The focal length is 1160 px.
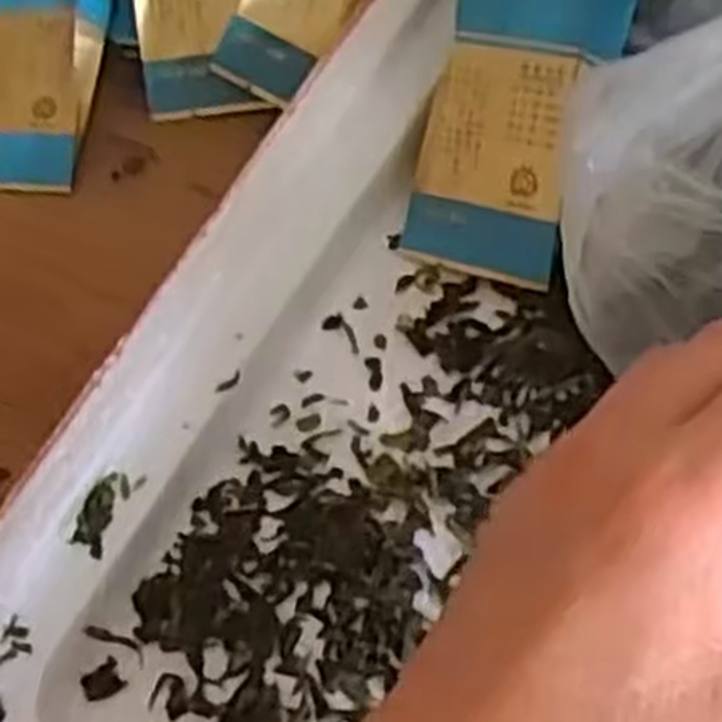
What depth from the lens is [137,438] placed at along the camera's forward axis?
0.326 metres

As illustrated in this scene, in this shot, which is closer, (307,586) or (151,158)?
(307,586)

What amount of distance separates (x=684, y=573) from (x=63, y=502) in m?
0.173

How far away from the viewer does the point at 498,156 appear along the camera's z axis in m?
0.347

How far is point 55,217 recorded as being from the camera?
420 millimetres

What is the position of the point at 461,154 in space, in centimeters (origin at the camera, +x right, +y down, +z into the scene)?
(3.1, -6.3, 35.5)

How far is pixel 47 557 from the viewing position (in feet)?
1.032

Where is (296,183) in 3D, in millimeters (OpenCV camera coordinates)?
(-20, -55, 360)

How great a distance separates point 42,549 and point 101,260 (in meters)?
0.132

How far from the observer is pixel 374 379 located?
353 mm

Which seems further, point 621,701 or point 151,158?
point 151,158

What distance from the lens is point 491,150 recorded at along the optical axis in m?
0.349

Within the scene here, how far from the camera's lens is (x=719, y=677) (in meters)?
0.220

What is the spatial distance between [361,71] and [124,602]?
180 millimetres

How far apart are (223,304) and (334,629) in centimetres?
9.8

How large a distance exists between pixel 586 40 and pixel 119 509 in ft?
0.617

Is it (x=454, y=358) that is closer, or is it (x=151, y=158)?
(x=454, y=358)

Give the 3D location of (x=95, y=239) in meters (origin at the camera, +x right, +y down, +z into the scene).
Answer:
(-0.093, -0.043, 0.417)

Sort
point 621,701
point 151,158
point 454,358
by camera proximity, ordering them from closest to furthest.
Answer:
point 621,701 < point 454,358 < point 151,158

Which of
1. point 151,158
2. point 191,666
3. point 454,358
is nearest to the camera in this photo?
point 191,666

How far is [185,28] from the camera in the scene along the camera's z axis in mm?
427

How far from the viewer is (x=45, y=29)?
1.421ft
